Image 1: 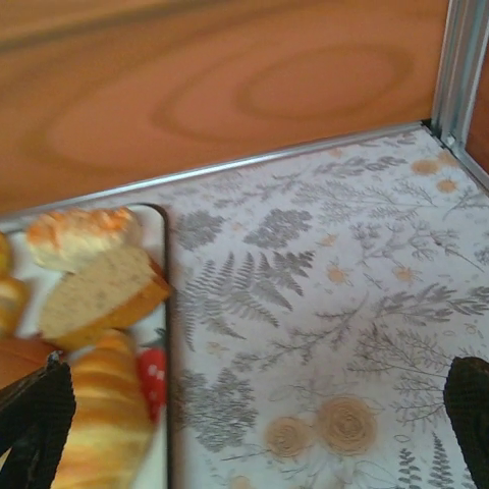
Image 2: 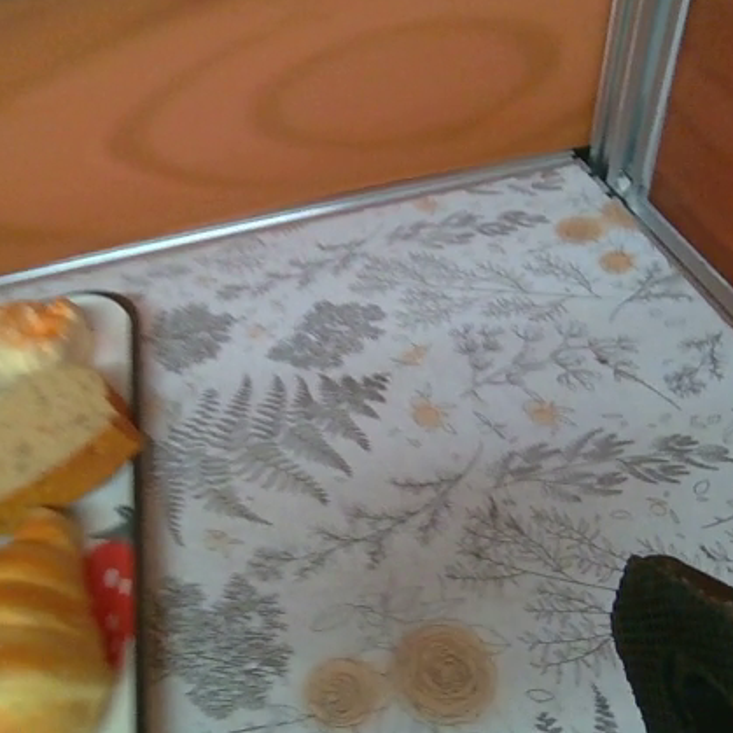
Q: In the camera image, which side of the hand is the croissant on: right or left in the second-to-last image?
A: left
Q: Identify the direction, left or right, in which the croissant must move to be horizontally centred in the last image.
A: right
